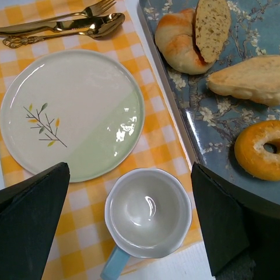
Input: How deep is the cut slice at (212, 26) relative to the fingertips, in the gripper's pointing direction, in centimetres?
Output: Estimated 27.0 cm.
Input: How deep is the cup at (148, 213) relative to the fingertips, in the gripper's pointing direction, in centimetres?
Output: Estimated 3.8 cm.
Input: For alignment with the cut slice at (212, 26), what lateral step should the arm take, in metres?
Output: My estimate is 0.114 m right.
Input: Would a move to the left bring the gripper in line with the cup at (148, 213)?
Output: No.
